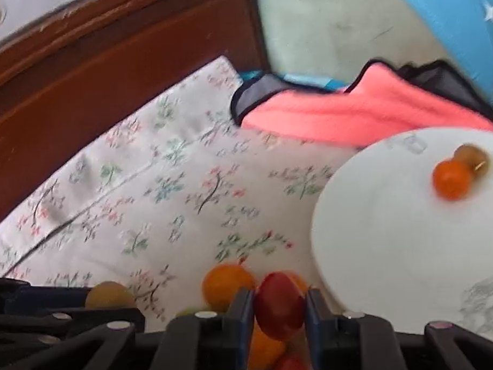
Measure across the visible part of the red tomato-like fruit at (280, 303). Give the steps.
Physical span: about 2.5 cm
Edge pixels: (279, 340), (281, 271)
Span in pixels = sqrt((281 - 279)^2 + (340 - 271)^2) = 69 px
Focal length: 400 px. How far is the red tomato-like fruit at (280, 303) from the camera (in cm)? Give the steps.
Distance from the camera = focal length * physical span / span in pixels = 400 * 2.5 / 69 = 14.5 cm
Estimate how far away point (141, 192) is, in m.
0.37
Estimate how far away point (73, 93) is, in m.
0.37
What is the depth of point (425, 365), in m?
0.08
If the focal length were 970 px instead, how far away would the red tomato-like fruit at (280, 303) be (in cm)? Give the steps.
Distance from the camera = focal length * physical span / span in pixels = 970 * 2.5 / 69 = 35.1 cm
